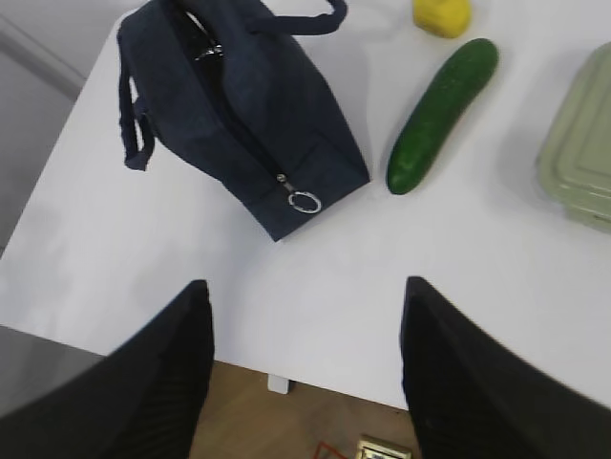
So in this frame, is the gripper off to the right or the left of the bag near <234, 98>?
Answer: Right.
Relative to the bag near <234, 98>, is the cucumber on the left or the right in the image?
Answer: Right.
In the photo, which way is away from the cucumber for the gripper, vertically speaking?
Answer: Down.
